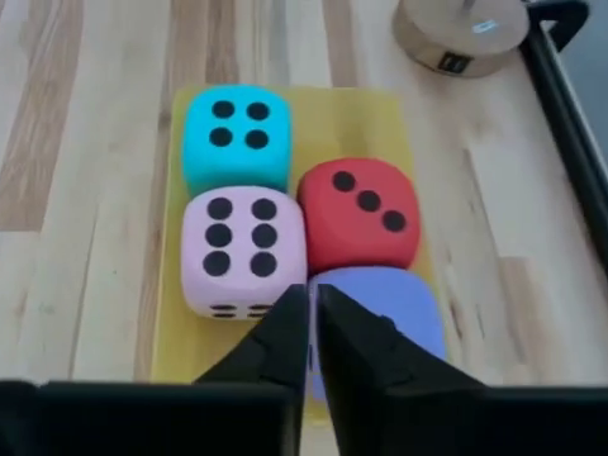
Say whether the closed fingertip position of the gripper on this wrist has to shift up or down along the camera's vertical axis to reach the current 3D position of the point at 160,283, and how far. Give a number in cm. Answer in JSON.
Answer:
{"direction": "down", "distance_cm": 2.6}

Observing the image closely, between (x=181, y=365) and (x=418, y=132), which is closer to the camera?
(x=181, y=365)

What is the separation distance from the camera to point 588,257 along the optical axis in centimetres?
39.0

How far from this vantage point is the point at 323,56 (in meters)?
0.450

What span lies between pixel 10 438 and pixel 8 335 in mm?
329

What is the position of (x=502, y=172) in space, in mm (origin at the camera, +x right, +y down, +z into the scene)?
(193, -54, 417)

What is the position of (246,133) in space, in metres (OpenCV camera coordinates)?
(-0.042, -0.068, 0.295)

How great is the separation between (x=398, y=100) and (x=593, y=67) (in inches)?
71.02

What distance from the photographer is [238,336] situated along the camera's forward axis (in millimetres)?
316

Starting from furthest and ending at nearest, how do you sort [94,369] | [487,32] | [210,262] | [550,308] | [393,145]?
[487,32]
[393,145]
[550,308]
[94,369]
[210,262]

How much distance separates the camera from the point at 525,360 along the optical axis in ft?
1.121

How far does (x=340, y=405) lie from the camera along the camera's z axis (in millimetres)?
84

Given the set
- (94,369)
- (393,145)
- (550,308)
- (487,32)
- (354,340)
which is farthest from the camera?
(487,32)

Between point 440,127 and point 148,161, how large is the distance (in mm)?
290

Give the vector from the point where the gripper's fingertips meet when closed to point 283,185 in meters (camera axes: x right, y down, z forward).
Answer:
(-0.019, -0.050, 0.195)

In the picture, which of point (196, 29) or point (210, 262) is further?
point (196, 29)

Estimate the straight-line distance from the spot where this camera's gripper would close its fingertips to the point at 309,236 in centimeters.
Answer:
17.0

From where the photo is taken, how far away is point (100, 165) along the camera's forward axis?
1.177 ft

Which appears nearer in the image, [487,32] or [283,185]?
[283,185]

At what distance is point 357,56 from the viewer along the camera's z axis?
458 millimetres

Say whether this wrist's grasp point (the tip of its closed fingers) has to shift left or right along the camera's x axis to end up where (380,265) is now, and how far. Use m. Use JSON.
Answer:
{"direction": "right", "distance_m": 0.047}

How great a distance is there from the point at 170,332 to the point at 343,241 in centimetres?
15.2

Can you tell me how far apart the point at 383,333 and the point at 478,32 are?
46.8 cm

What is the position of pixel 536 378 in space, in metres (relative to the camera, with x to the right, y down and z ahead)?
(0.183, 0.119, 0.337)

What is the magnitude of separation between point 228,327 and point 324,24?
354mm

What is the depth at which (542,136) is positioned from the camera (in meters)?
0.443

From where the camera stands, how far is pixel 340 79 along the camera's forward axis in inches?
17.32
